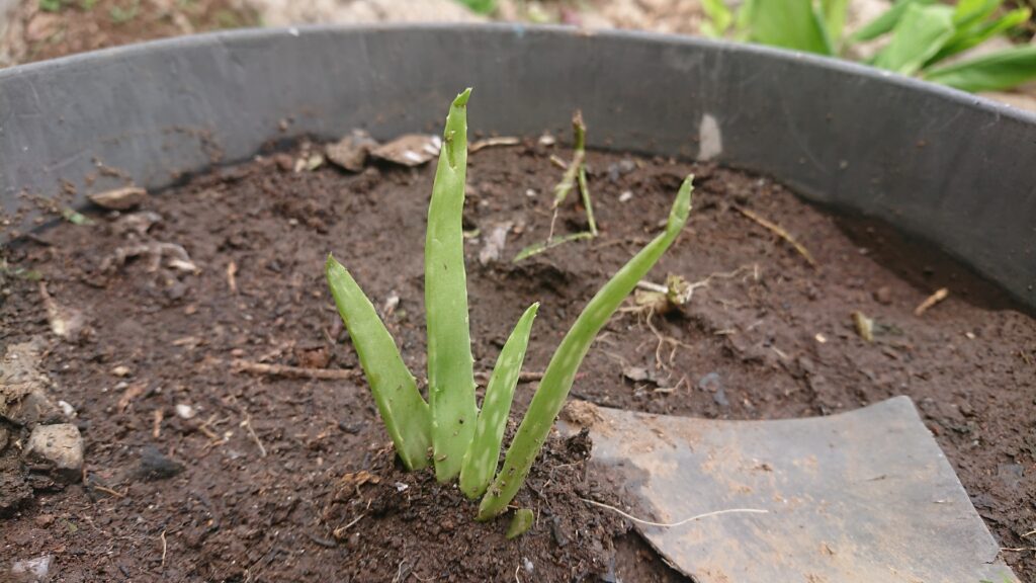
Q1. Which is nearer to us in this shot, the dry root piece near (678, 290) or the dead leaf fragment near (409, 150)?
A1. The dry root piece is closer.

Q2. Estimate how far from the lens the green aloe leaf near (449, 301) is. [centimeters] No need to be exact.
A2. Looks like 22 centimetres.

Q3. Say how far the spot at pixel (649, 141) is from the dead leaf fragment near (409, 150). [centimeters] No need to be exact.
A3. About 11 centimetres.

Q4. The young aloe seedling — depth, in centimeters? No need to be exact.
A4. It's about 23 centimetres away.

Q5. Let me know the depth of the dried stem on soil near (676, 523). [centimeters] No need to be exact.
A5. Depth: 26 centimetres.

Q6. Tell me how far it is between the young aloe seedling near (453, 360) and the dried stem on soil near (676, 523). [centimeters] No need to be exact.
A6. Around 9 centimetres, point to point.

